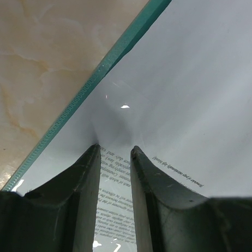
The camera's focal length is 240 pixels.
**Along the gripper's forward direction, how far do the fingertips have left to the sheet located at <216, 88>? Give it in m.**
The sheet located at <216, 88> is 0.034 meters ahead.

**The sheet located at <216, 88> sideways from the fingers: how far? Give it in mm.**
Approximately 68 millimeters right.

